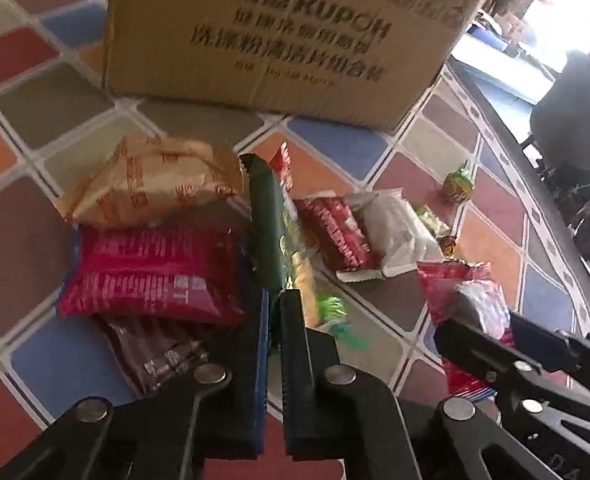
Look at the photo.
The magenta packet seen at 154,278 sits 0.14 metres from the camera.
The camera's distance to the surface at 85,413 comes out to 0.06 metres.
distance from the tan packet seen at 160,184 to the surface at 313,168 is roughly 0.12 metres
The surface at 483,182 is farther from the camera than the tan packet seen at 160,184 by 0.18 metres.
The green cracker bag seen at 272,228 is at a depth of 0.14 metres.
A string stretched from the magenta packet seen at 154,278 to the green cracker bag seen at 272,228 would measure 0.05 metres.
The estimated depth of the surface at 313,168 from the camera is 0.25 metres.
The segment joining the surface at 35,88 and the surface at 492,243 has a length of 0.35 metres.
